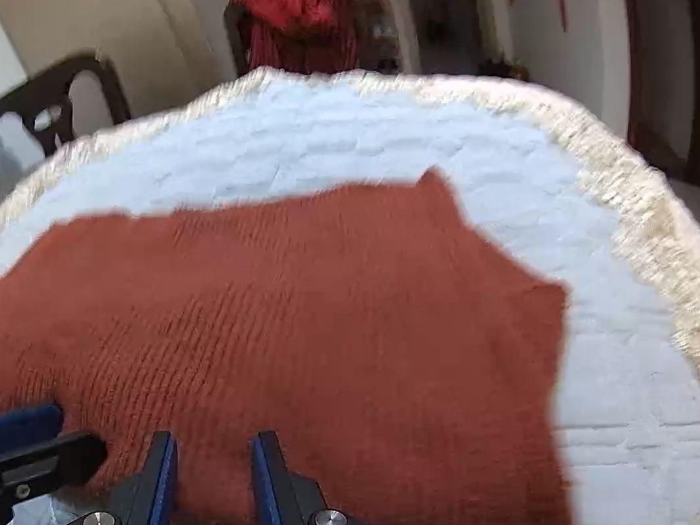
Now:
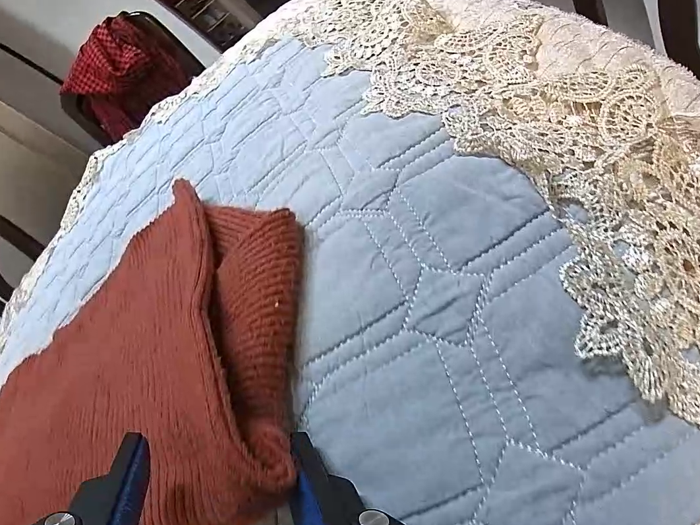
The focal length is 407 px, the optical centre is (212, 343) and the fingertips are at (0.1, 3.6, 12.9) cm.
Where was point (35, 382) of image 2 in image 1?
[122, 247]
